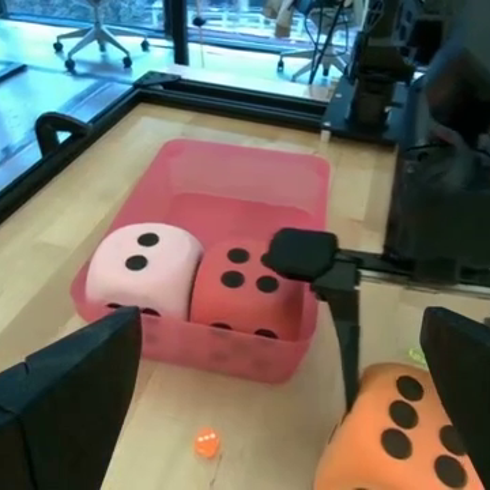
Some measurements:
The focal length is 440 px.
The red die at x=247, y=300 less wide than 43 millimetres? no
